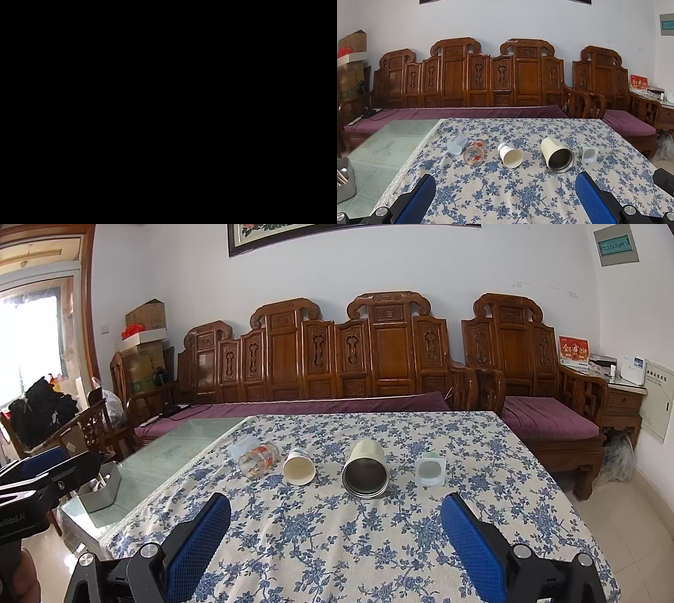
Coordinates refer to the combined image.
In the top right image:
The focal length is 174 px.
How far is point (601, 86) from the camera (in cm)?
157.4
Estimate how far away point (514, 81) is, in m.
1.591
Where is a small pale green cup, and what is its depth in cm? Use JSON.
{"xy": [588, 153], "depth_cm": 57.3}
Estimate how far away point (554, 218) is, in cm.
36.8
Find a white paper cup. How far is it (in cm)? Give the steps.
Location: (510, 155)
Edges: (497, 151), (521, 162)
Apparent span = √((521 - 497)² + (162 - 151)²) = 26 px
True span ≈ 9.0 cm
Depth = focal length × true span / apparent span = 174 × 9.0 / 26 = 60.2 cm
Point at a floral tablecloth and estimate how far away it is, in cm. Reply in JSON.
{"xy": [506, 204], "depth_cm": 41.7}
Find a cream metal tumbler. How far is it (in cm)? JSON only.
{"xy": [555, 155], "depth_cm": 55.5}
